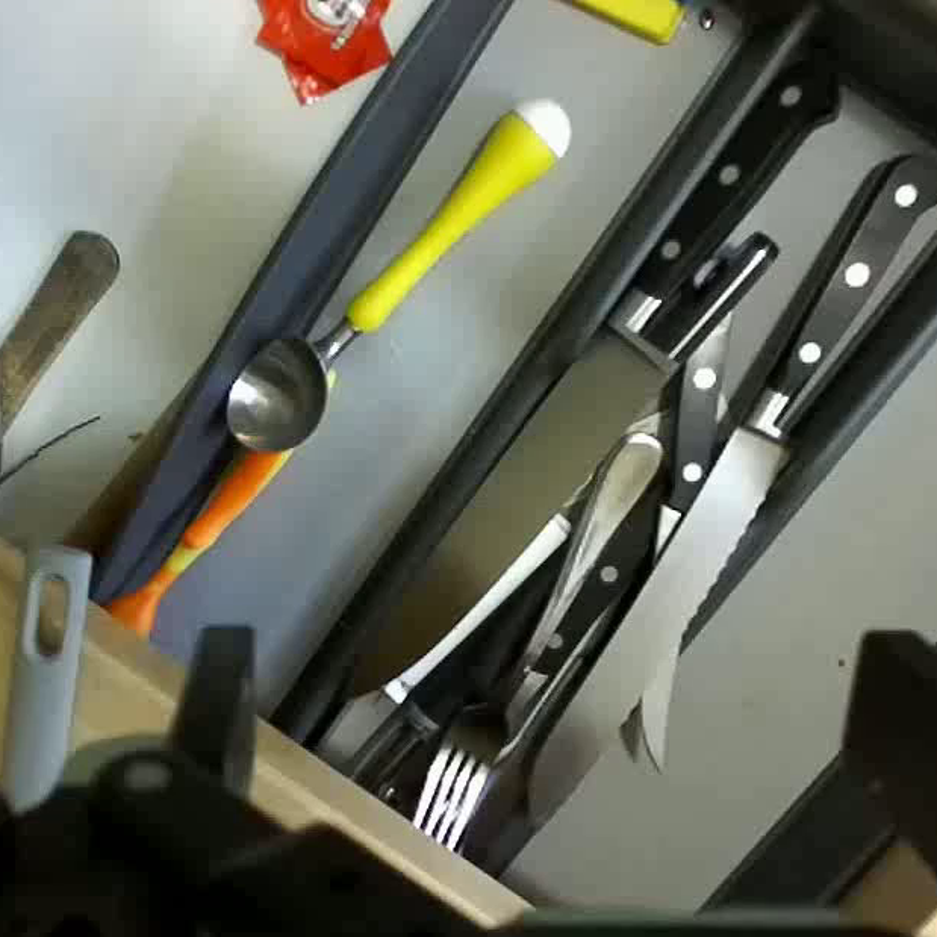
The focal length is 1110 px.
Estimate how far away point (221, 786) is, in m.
0.114
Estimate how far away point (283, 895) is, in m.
0.089
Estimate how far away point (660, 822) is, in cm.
52.6
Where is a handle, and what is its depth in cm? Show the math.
Pixel: (529, 141)
Opposite edges: (349, 307), (562, 108)
Apparent size = √((562 - 349)² + (307 - 108)²) = 291 px
Actual size ≈ 11.2 cm
Depth = focal length × actual size / apparent size = 1110 × 11.2 / 291 = 42.7 cm
